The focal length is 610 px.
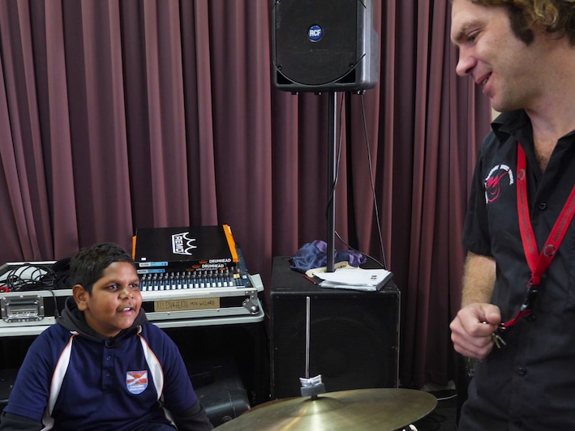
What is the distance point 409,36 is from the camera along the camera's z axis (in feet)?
8.45

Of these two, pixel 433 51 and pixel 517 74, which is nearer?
pixel 517 74

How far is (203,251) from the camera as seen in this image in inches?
89.1

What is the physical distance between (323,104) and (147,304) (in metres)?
1.11

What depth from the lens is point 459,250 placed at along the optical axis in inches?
105

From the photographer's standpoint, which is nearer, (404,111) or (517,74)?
(517,74)

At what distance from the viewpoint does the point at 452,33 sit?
108 centimetres

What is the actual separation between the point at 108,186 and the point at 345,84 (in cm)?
111

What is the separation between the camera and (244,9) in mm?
2480

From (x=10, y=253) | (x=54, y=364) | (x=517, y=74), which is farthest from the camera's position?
(x=10, y=253)

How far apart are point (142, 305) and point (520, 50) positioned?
1533mm

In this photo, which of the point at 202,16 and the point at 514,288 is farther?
the point at 202,16

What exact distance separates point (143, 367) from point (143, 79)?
1.24 m

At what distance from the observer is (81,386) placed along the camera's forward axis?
173 cm

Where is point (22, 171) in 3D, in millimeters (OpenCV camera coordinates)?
(-1056, -176, 2448)

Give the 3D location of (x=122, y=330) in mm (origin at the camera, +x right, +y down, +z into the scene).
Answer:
(-489, 342, 1808)

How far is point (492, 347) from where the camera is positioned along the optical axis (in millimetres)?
1082

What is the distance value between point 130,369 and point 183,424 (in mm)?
235

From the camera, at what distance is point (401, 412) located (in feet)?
3.43

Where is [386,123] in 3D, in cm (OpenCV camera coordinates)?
(42, -39, 259)

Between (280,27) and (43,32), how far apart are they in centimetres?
102

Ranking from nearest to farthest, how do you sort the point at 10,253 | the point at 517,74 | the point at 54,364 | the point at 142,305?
the point at 517,74 → the point at 54,364 → the point at 142,305 → the point at 10,253

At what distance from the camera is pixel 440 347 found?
2.77 metres
